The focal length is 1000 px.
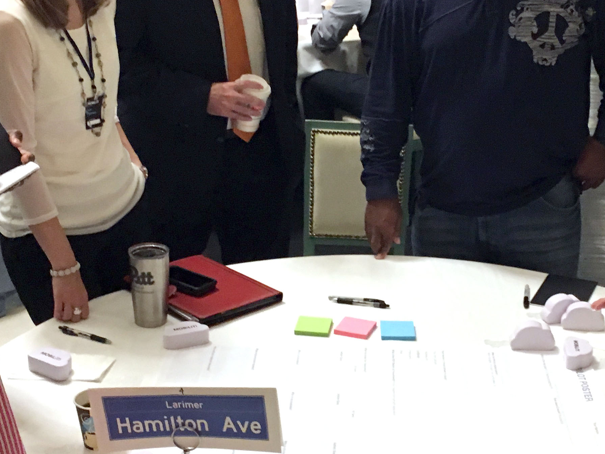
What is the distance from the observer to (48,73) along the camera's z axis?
7.07ft

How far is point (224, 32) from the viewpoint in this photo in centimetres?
278

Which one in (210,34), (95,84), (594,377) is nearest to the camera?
(594,377)

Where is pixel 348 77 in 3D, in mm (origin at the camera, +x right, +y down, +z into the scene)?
(207, -659, 4462)

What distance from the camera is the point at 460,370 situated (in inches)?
76.5

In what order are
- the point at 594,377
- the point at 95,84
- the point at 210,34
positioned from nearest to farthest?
the point at 594,377
the point at 95,84
the point at 210,34

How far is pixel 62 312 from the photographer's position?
7.08 ft

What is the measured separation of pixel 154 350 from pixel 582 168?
119cm

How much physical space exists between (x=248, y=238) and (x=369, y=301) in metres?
0.88

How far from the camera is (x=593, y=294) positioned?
2217 mm

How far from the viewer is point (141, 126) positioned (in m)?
2.82

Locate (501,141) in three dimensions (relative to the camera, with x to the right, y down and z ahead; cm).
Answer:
(49, -21, 246)

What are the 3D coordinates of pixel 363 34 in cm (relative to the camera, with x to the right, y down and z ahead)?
(28, -89, 465)

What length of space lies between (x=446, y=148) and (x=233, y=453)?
43.8 inches

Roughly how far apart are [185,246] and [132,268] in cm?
83

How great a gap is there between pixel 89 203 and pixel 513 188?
1.02m

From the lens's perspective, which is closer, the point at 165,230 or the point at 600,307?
the point at 600,307

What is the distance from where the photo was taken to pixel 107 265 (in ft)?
8.06

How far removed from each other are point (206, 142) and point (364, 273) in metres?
0.66

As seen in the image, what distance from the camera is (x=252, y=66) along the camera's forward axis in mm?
2855

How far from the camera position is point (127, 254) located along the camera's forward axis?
2461 millimetres

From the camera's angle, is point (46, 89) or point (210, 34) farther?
point (210, 34)

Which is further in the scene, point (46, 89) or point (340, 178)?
point (340, 178)
